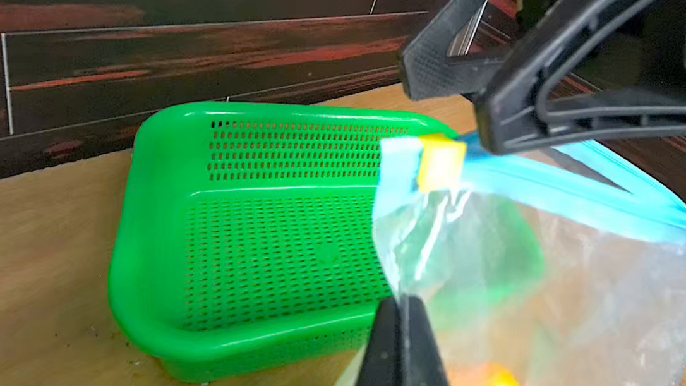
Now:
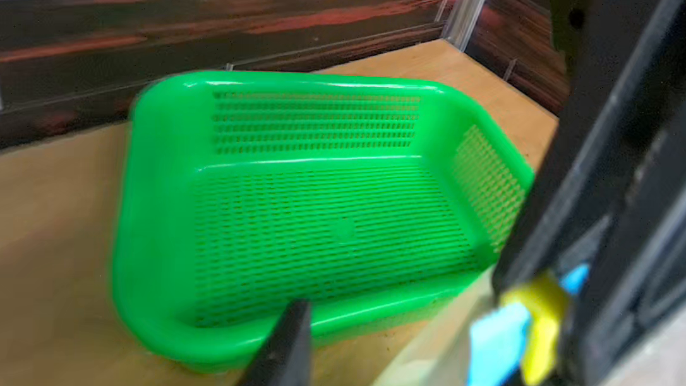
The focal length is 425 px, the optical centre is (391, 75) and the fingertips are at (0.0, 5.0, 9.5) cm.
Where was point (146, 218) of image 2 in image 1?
[143, 235]
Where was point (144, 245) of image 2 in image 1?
[140, 259]
